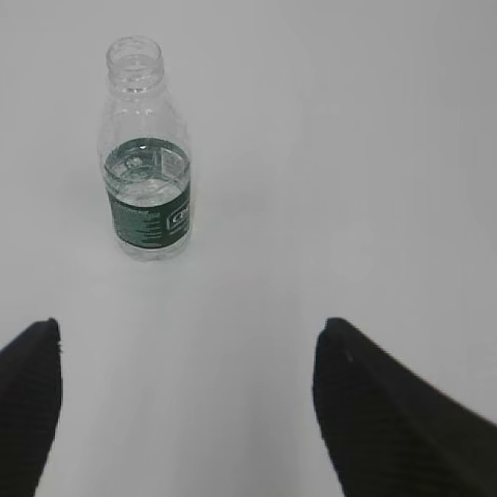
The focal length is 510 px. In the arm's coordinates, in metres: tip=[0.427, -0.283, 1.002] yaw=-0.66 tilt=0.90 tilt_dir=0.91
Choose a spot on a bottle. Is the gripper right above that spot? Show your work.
Bottle: pixel (142, 140)
Going straight down, the gripper lands at: (178, 432)
Error right in the picture ≈ -0.022 m
Error up in the picture ≈ 0.149 m
Picture right, in the arm's axes = (cos(yaw), sin(yaw)) = (cos(-0.66), sin(-0.66)) = (0.790, -0.613)
Picture up, in the arm's axes = (-sin(yaw), cos(yaw)) = (0.613, 0.790)
Move = error right * picture right + error up * picture up = -0.022 * (0.790, -0.613) + 0.149 * (0.613, 0.790) = (0.074, 0.131) m
New position = tip + move = (0.427, -0.283) + (0.074, 0.131) = (0.501, -0.152) m
Distance to move = sqrt(0.074^2 + 0.131^2) = 0.150 m
Lined up (within 0.02 m)? 0.150 >= 0.02, so no
